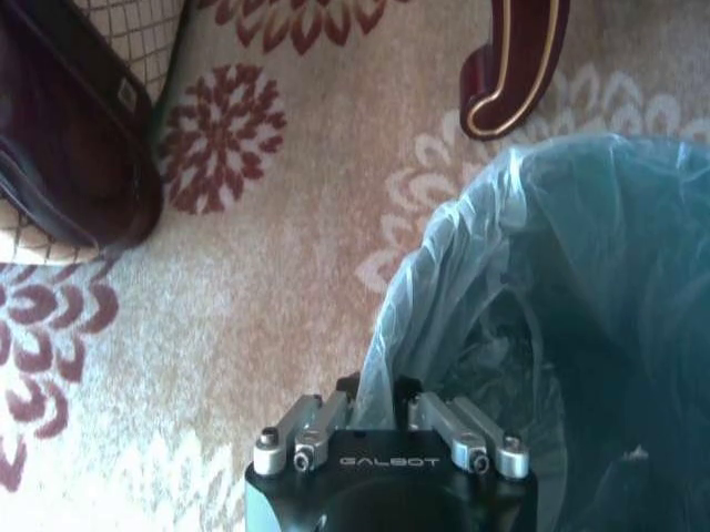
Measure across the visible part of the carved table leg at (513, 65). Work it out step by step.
Real span ≈ 8.3 cm
Opposite edges: (477, 49), (549, 82)
Span in pixels = √((549 − 477)² + (82 − 49)²) = 79 px
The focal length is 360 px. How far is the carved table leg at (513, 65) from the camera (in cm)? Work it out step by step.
Distance = focal length × real span ÷ span in pixels = 360 × 8.3 ÷ 79 = 37.8 cm
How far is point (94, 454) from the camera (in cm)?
41.2
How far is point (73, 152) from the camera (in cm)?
40.3
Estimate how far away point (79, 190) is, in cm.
40.7
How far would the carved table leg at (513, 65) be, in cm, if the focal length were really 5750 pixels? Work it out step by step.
Distance = focal length × real span ÷ span in pixels = 5750 × 8.3 ÷ 79 = 604.1 cm
